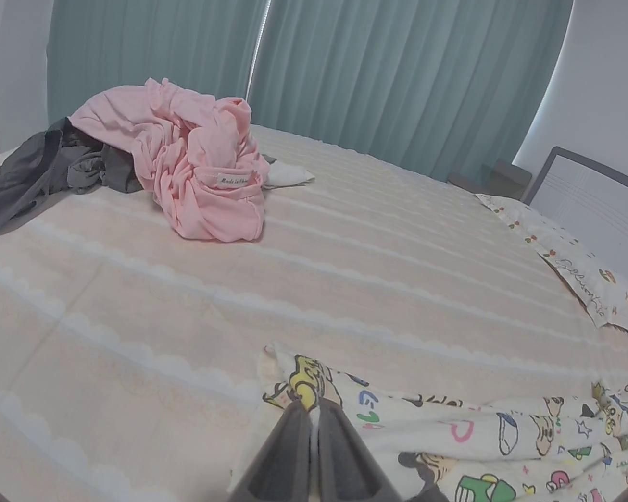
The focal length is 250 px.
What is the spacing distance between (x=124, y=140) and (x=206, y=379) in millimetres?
353

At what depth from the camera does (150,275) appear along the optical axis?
0.194 m

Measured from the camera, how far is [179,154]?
25.5 centimetres

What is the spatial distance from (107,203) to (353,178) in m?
0.526

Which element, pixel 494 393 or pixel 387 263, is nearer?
pixel 494 393

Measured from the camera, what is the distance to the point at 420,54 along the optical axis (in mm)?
1077

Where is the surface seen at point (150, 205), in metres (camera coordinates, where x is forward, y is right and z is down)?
(0.288, -0.211, -0.062)

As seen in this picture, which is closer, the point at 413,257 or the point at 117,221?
the point at 117,221

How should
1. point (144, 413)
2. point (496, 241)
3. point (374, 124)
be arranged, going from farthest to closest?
point (374, 124)
point (496, 241)
point (144, 413)

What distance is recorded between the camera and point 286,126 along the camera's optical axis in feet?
4.341

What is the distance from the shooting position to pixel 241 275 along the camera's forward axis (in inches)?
8.88

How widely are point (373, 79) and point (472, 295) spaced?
4.301 ft

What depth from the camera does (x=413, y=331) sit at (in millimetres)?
212

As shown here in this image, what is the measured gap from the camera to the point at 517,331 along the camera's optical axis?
25.0 centimetres

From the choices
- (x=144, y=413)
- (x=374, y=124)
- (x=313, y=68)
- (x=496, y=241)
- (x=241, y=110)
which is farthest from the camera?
(x=374, y=124)

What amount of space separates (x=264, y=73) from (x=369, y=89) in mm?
557

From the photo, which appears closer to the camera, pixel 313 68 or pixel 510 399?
pixel 510 399

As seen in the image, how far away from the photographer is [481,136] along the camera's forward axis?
4.248 ft

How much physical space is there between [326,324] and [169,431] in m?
0.134

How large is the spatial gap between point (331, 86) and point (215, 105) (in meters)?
1.155

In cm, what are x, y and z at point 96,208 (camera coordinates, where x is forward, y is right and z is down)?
(25.4, -27.4, -6.0)

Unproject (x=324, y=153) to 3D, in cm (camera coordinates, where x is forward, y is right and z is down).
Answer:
(82.9, 3.6, -33.2)

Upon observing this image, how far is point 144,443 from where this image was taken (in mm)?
92
